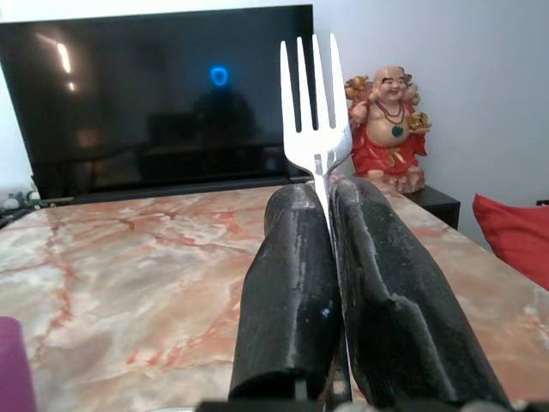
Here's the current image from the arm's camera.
- What is the depth value of pixel (49, 244)?
1) 656 millimetres
2) 1815 millimetres
3) 1091 millimetres
- 1)
- Estimate how far from the lens pixel (159, 252) is.
1) 1736 millimetres
2) 996 millimetres
3) 571 millimetres
4) 3027 millimetres
- 3)
- Pixel (79, 299) or pixel (509, 233): which one is farther away from the camera?
1) pixel (509, 233)
2) pixel (79, 299)
- 1)
- Give the depth of pixel (485, 208) relative to the camera.
1) 1698 millimetres
2) 854 millimetres
- 2)
- please estimate depth for pixel (201, 218)
1) 721 millimetres
2) 1994 millimetres
3) 1199 millimetres
- 1)
